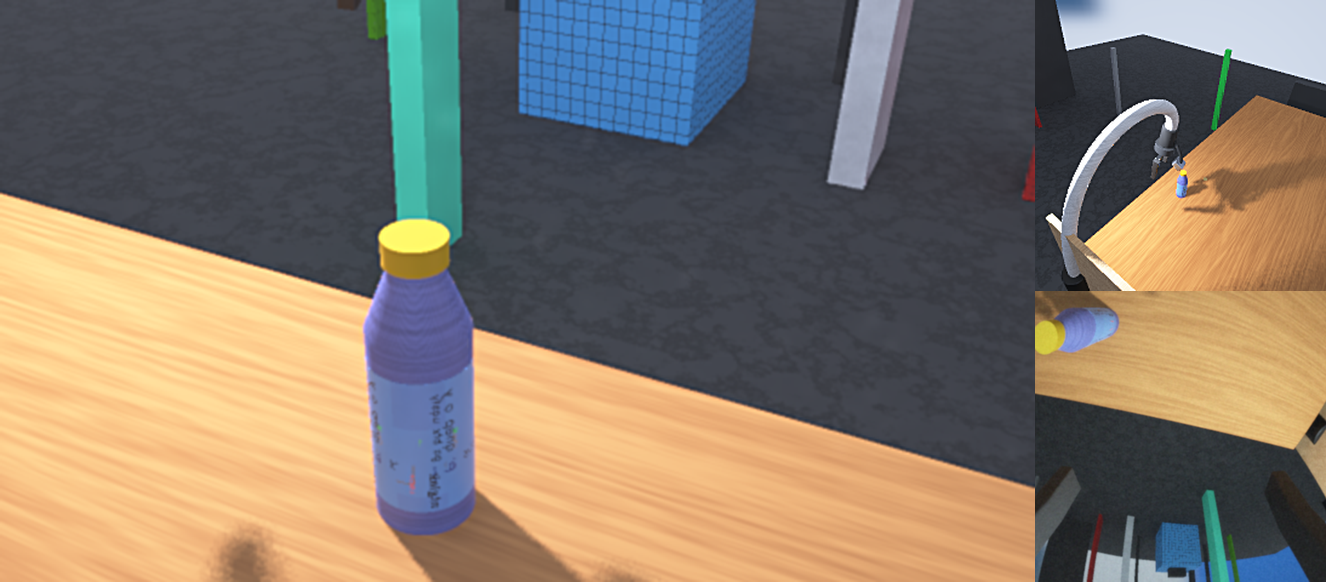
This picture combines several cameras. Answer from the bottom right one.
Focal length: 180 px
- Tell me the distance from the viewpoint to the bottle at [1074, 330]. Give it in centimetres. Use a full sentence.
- The bottle at [1074, 330] is at a depth of 12.7cm.
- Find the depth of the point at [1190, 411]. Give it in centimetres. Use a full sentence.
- In camera coordinates, the point at [1190, 411] has a depth of 33.0cm.
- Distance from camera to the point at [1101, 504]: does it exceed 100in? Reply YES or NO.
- NO
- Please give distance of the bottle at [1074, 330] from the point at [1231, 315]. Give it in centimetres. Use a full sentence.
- The direct distance between the bottle at [1074, 330] and the point at [1231, 315] works out to 21.9cm.
